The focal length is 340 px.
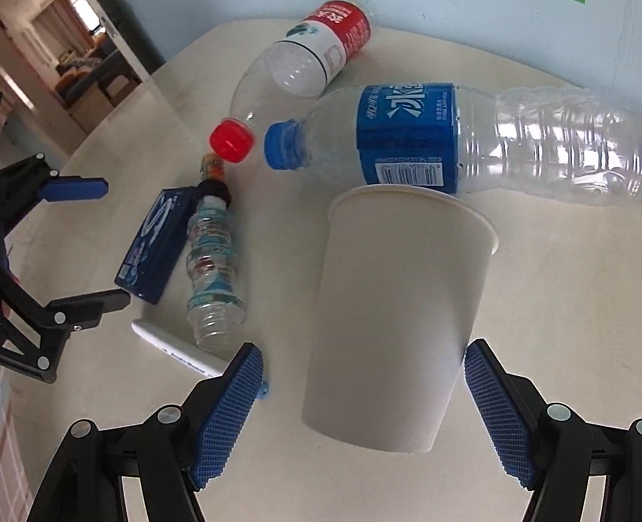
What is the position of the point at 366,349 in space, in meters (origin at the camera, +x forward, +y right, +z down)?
(0.103, 0.014, 0.028)

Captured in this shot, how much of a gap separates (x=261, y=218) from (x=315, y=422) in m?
0.148

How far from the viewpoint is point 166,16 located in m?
0.841

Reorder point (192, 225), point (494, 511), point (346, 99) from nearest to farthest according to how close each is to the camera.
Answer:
point (494, 511)
point (346, 99)
point (192, 225)

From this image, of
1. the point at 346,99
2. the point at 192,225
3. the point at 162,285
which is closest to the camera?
the point at 346,99

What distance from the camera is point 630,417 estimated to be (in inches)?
3.58

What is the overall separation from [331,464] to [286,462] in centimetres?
2.3

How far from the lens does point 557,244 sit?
144mm

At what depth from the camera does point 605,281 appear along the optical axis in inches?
4.91

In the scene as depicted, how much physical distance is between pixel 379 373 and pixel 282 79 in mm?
261

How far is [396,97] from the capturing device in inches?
5.56

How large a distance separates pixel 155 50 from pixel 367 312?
188.4 centimetres

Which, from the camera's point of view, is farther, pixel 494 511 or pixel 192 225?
pixel 192 225

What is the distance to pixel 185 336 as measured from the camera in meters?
0.199

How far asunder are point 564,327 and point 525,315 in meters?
0.022

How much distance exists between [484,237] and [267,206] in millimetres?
154

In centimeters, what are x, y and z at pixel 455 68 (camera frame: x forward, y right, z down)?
(23.7, 11.0, -16.7)

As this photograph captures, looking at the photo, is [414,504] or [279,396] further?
[279,396]

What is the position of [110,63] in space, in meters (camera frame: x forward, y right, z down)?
(2.660, -2.416, -2.130)

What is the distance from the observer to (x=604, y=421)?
97 millimetres

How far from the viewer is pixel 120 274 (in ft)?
0.729

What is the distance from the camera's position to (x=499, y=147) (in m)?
0.134

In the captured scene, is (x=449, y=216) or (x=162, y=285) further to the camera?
(x=162, y=285)
